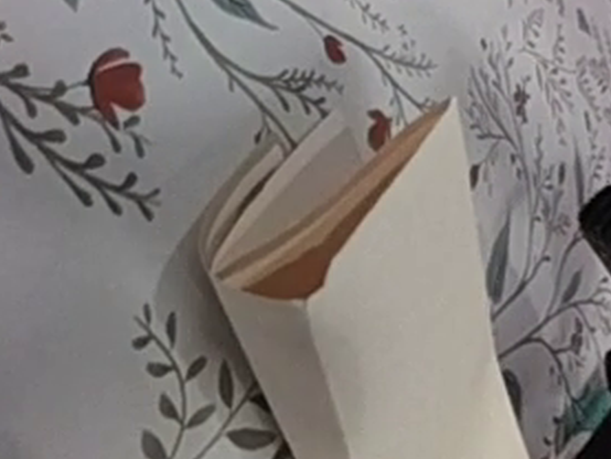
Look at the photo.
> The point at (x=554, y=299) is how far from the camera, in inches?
10.7
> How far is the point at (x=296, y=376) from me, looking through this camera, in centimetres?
12.6
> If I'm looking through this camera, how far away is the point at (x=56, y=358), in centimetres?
10.5
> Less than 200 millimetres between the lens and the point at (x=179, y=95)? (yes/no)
Yes.
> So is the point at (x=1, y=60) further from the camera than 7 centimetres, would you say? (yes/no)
Yes.
